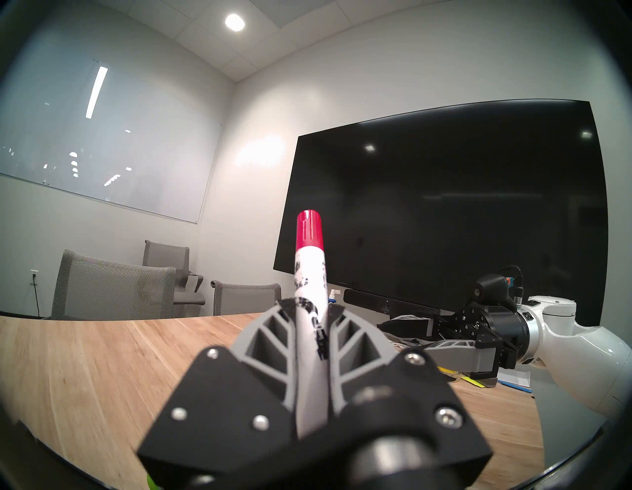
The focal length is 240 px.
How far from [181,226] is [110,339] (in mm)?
2106

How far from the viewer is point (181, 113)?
2.293m

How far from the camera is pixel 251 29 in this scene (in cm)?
191.6

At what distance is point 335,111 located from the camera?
65.77 inches

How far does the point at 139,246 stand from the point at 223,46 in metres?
2.179

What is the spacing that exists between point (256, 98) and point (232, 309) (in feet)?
7.191

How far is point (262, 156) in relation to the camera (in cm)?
208.4

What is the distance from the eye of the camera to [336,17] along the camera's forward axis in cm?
169.1

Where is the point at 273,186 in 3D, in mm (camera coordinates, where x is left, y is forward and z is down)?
(329, 1928, -459)

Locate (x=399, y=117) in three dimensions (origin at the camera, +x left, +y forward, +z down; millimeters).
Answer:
(-455, 1221, -668)

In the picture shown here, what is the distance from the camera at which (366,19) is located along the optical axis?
1655mm

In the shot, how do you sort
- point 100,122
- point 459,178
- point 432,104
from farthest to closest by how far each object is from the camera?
point 100,122
point 432,104
point 459,178

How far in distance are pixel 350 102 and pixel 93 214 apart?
229.2cm

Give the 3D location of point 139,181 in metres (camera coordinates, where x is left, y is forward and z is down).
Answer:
(1.646, 2.065, -0.578)

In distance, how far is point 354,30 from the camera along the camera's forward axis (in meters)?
1.727

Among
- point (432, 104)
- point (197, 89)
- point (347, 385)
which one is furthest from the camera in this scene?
point (197, 89)

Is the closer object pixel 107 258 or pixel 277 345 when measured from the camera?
pixel 277 345

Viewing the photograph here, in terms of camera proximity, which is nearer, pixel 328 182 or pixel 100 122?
pixel 328 182

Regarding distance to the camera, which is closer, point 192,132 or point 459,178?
point 459,178

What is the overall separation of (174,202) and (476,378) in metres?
2.726

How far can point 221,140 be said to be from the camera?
102.67 inches

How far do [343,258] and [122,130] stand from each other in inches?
89.99

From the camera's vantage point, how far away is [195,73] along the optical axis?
7.658ft
